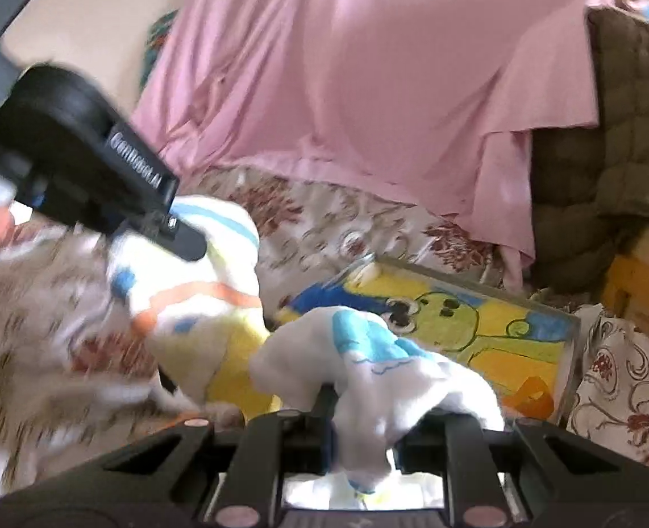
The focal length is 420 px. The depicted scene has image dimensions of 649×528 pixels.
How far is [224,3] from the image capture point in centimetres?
109.9

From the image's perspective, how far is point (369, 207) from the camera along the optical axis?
2.627 ft

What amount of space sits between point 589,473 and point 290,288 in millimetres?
582

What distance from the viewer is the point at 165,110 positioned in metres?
1.13

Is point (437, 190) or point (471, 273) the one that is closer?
point (471, 273)

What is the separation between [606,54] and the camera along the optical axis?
625 mm

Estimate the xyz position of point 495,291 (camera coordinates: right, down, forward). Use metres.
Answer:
(0.256, 0.039, 0.596)

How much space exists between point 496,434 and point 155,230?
0.555ft

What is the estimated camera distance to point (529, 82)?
76.6 centimetres

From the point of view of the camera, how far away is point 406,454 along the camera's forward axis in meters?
0.09

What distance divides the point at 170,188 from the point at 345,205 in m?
0.64

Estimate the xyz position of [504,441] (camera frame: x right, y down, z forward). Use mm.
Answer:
(39, 38, 80)

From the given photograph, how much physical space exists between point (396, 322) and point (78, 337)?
0.42 metres

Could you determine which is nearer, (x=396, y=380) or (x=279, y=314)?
(x=396, y=380)

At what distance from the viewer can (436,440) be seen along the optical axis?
0.09 meters

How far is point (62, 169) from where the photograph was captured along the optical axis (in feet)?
0.44

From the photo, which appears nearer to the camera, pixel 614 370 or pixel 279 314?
pixel 614 370
